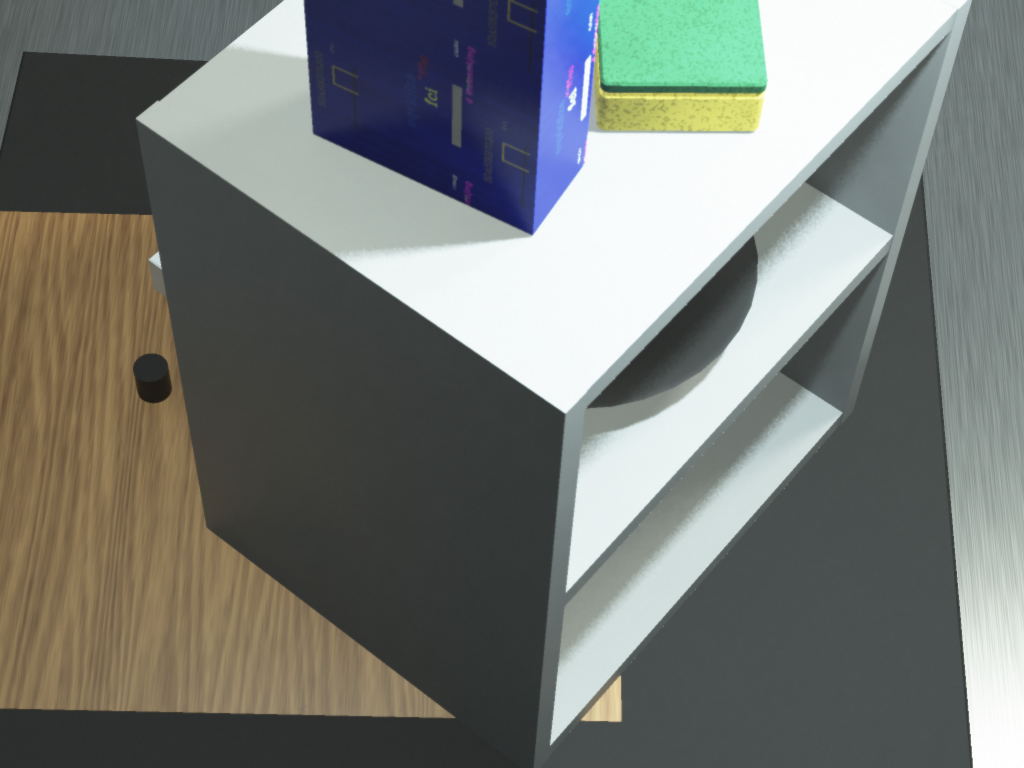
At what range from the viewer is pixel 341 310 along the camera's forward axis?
0.830m

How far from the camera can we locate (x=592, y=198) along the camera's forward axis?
82.3 cm

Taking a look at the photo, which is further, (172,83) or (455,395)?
(172,83)

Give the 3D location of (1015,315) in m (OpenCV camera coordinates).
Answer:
(0.456, -0.062, 1.939)

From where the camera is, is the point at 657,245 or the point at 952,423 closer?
the point at 657,245

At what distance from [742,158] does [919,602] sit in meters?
0.339

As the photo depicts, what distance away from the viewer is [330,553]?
3.305 ft

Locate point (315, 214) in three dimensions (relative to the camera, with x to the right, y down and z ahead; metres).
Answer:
(-0.075, -0.064, 0.814)

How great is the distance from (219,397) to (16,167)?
32.6 centimetres

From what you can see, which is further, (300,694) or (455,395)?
(300,694)

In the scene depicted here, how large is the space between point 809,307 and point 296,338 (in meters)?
0.251

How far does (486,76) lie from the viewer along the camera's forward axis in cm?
75.3

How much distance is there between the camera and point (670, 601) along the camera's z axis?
3.502 ft

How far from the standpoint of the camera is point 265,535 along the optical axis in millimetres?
1049

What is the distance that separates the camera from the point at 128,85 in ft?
4.155

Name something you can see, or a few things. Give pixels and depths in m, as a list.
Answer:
- cap [152,378]: 1.124 m

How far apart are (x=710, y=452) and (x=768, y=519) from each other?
0.046 meters

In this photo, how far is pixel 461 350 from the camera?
30.97 inches
